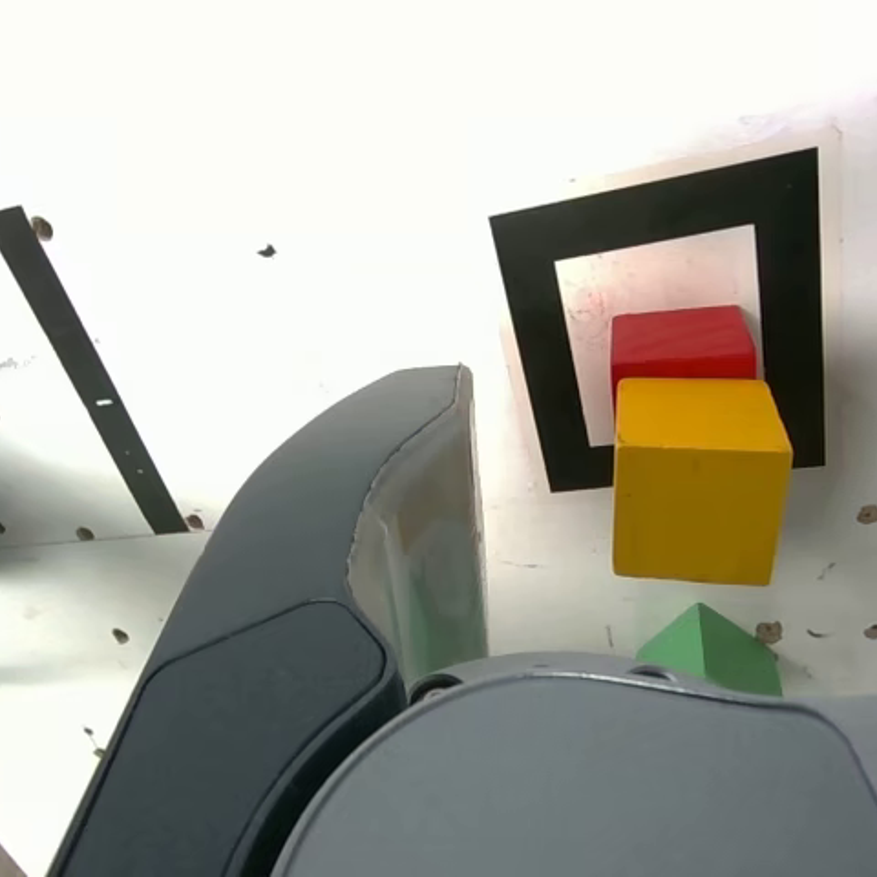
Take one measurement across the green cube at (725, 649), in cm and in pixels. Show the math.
Real span ≈ 4.7 cm
Opposite edges: (662, 630), (778, 665)
Span in pixels = √((778 − 662)² + (665 − 630)²) = 121 px
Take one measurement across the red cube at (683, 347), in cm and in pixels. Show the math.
Real span ≈ 4.0 cm
Opposite edges: (610, 357), (754, 338)
Span in pixels = √((754 − 610)² + (357 − 338)²) = 145 px
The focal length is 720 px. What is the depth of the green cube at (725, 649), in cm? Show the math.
Distance = focal length × real span / span in pixels = 720 × 4.7 / 121 = 28.0 cm
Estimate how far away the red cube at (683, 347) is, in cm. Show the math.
Distance = focal length × real span / span in pixels = 720 × 4.0 / 145 = 19.9 cm
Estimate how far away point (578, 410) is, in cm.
25.7
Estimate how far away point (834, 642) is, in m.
0.28
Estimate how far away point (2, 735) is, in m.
0.45
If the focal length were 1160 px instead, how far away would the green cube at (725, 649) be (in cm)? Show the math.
Distance = focal length × real span / span in pixels = 1160 × 4.7 / 121 = 45.1 cm
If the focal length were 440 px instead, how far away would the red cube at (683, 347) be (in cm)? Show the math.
Distance = focal length × real span / span in pixels = 440 × 4.0 / 145 = 12.1 cm
